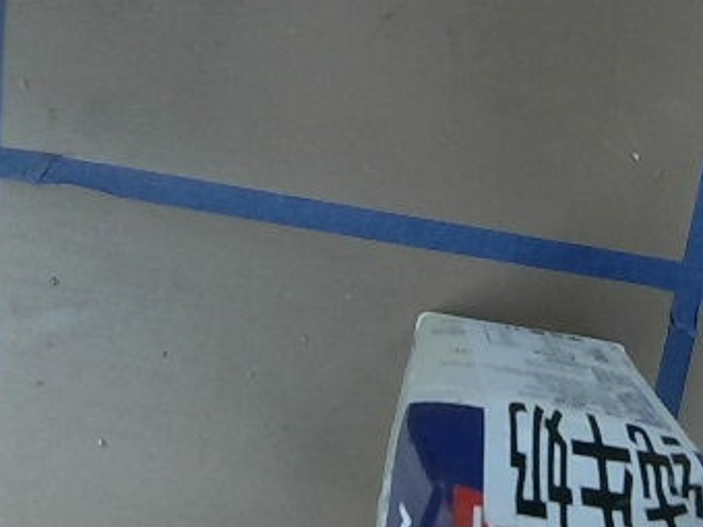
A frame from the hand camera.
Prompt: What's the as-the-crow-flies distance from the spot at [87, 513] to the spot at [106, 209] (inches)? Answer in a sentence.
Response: Between the spot at [87, 513] and the spot at [106, 209], the distance is 4.2 inches.

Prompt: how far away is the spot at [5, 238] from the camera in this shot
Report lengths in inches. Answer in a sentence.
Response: The image puts the spot at [5, 238] at a depth of 13.3 inches.

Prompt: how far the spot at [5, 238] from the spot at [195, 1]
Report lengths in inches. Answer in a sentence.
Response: Taking depth into account, the spot at [5, 238] and the spot at [195, 1] are 4.0 inches apart.

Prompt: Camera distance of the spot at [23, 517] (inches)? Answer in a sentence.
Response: The spot at [23, 517] has a depth from the camera of 13.8 inches.

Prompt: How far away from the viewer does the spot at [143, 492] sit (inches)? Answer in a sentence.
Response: Seen from the camera, the spot at [143, 492] lies at a depth of 13.6 inches.

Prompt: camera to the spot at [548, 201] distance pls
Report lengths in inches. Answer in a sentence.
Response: The spot at [548, 201] lies at roughly 12.4 inches from the camera.

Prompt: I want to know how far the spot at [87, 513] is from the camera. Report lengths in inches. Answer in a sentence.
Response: The spot at [87, 513] lies at roughly 13.7 inches from the camera.

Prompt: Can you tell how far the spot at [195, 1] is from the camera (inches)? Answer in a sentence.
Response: The spot at [195, 1] appears at a camera distance of 12.6 inches.

